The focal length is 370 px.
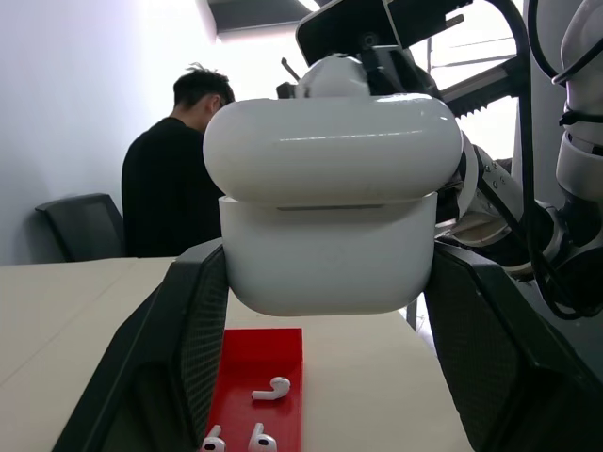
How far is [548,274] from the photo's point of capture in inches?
11.05

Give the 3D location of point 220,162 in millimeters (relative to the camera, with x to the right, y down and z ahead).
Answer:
(-16, -13, 74)

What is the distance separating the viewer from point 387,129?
7.0 centimetres

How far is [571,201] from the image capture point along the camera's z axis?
29.4 cm

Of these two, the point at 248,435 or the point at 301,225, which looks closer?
the point at 301,225

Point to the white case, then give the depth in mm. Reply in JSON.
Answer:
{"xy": [331, 216], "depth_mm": 81}

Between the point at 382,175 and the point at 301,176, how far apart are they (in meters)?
0.015

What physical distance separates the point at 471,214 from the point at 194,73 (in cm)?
93.4

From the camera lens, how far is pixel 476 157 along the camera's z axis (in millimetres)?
208

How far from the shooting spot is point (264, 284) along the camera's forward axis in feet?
0.281

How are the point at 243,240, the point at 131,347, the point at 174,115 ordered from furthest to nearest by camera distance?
the point at 174,115
the point at 243,240
the point at 131,347

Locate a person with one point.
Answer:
(180,187)

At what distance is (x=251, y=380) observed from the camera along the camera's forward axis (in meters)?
0.328

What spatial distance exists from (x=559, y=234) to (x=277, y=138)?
30.4 centimetres

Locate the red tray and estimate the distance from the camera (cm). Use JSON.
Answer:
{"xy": [254, 376], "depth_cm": 33.4}

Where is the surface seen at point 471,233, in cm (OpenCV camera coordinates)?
(12.8, 0.4, 27.8)

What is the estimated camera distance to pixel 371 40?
175 mm

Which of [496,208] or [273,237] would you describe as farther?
[496,208]

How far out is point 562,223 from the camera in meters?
0.294
